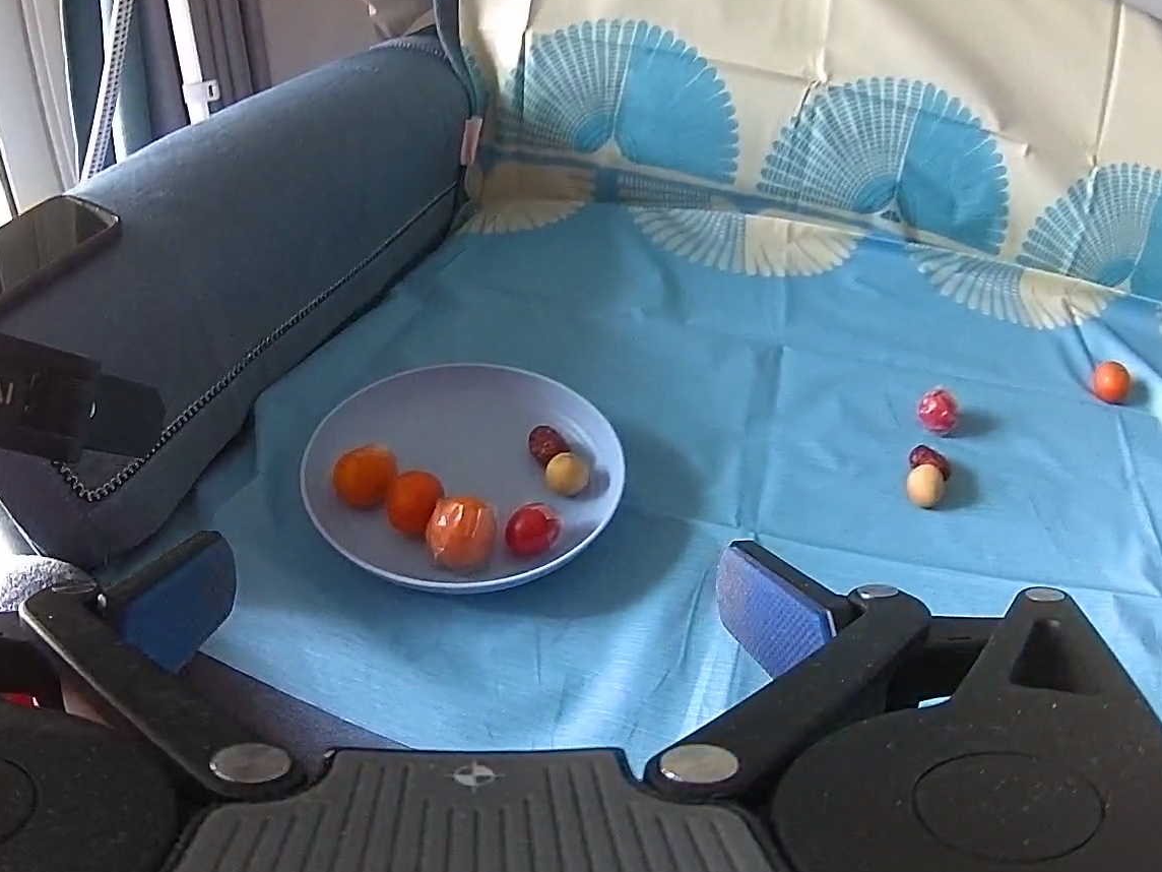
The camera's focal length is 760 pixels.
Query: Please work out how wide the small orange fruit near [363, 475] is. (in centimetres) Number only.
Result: 3.7
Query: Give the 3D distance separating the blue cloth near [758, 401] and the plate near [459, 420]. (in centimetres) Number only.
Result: 21.9
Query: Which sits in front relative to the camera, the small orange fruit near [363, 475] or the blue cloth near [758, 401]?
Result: small orange fruit
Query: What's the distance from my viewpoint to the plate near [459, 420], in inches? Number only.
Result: 20.4
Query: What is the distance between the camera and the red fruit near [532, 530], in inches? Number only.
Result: 16.3
